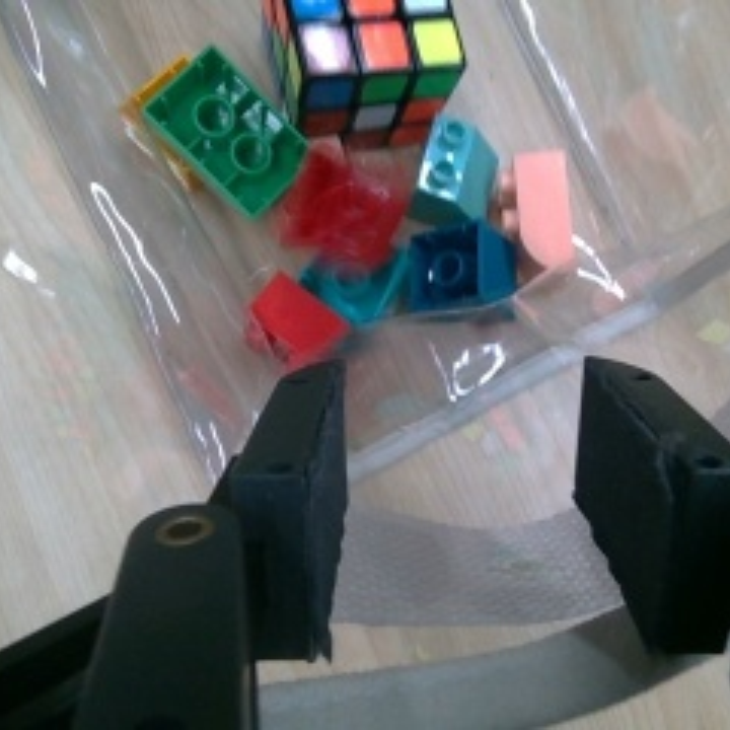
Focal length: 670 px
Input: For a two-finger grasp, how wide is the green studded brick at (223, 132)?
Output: 3.3 centimeters
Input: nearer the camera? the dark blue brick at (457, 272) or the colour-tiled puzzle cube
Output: the colour-tiled puzzle cube
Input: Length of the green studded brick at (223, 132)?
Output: 4.9 centimeters
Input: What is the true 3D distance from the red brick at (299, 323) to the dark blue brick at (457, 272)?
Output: 6.3 centimeters
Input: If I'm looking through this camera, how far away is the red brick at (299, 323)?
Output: 22.0 centimeters
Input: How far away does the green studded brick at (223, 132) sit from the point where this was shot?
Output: 21.1 centimeters
